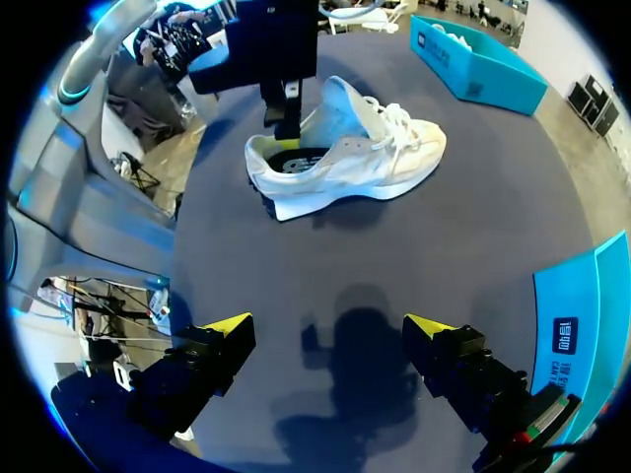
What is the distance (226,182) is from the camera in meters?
0.35

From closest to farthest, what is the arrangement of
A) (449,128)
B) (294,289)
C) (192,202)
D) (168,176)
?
(294,289)
(449,128)
(192,202)
(168,176)

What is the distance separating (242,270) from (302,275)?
9.6 cm

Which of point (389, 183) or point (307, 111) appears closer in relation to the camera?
point (389, 183)

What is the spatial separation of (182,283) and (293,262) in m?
0.22

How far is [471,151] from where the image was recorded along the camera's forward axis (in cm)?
28.8

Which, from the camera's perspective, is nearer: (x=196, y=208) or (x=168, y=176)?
(x=196, y=208)

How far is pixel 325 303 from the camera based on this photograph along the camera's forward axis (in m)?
0.26

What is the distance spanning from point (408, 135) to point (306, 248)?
0.672ft

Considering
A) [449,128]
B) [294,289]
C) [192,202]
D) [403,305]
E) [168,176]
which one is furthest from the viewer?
[168,176]

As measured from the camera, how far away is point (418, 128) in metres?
0.24

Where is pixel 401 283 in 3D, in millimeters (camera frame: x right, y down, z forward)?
(93, 53, 251)

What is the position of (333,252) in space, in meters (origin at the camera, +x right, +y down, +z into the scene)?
(0.006, 0.014, 0.277)

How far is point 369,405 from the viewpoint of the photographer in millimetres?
209

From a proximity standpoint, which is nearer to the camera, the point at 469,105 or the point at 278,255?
the point at 278,255

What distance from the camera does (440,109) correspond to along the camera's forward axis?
325mm

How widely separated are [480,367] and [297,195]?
246mm

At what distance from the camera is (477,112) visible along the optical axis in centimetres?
31.3

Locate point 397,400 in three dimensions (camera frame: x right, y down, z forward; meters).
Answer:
(0.091, 0.210, 0.205)

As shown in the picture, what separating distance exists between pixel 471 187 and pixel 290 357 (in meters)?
0.37

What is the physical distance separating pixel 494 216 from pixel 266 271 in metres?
0.36

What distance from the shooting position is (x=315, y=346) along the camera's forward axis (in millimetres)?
245

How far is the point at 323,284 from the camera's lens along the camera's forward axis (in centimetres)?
26.7
